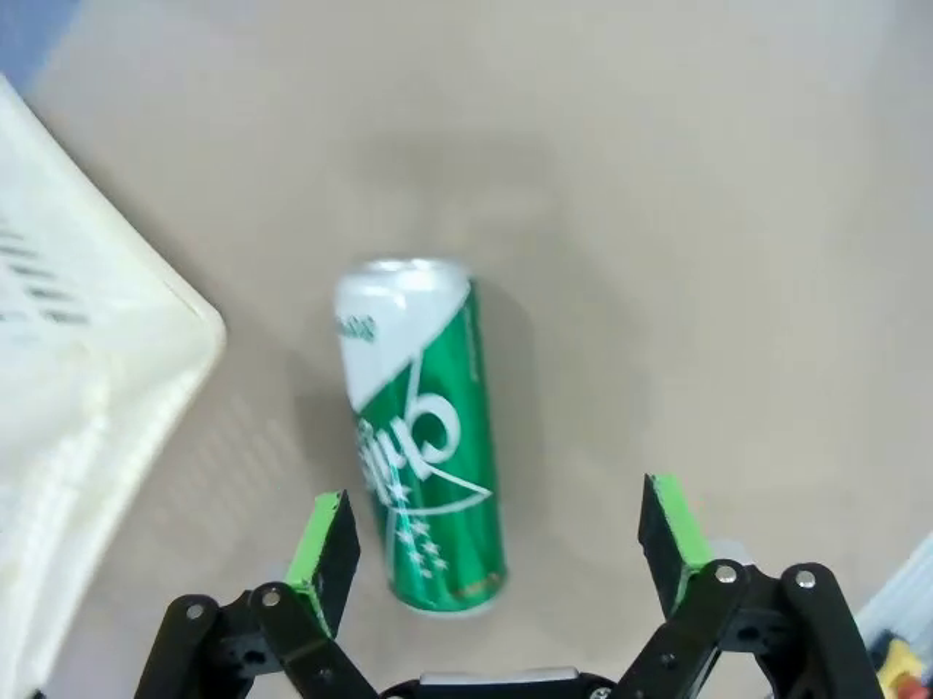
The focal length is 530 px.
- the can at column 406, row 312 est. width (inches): 1.9
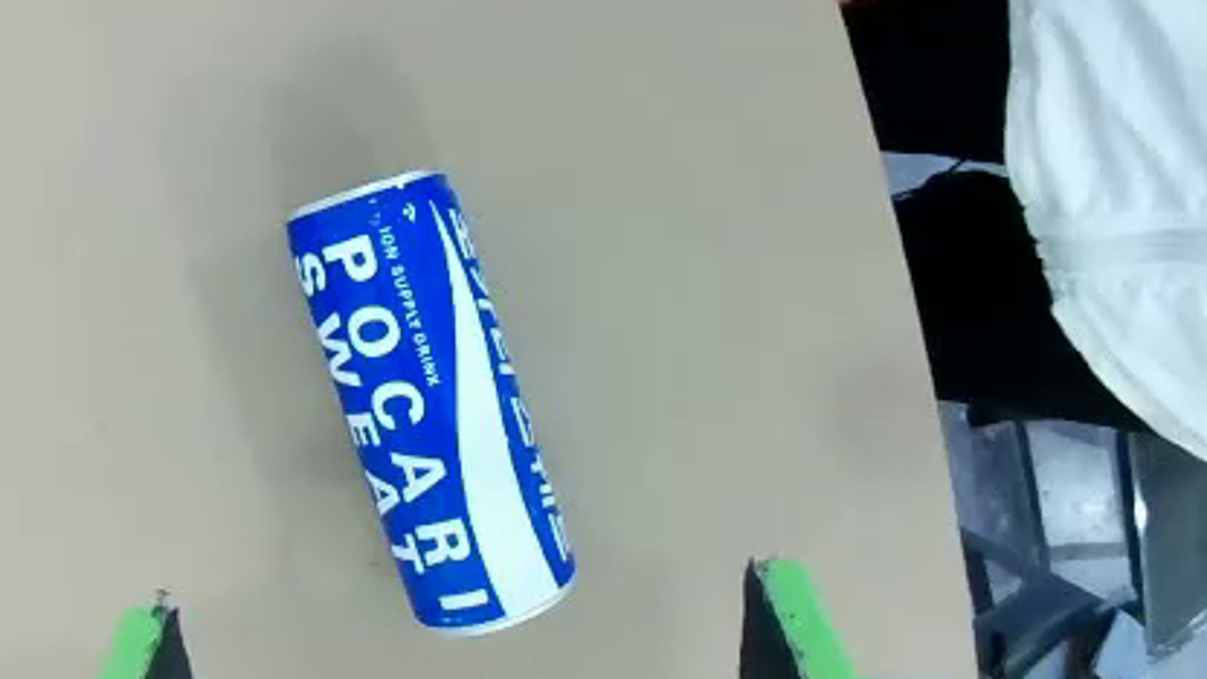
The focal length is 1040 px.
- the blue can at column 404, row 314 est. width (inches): 1.9
